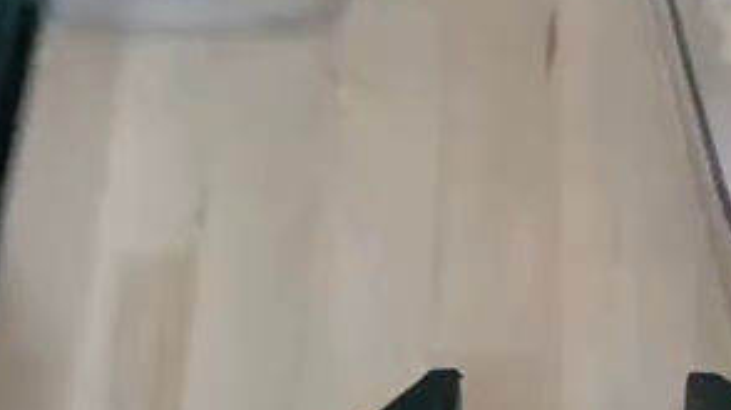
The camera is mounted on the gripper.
In this image, the depth of the point at (267, 406) is roughly twenty-nine centimetres.
The scene depth at the point at (530, 50) is thirty-one centimetres.
The point at (580, 339) sits twenty-seven centimetres from the camera.
The scene depth at the point at (578, 408) is twenty-six centimetres.
As for the point at (187, 160) and the point at (292, 373), the farther away is the point at (187, 160).
The distance separating the point at (580, 339) and the point at (187, 160) is roughly eighteen centimetres.
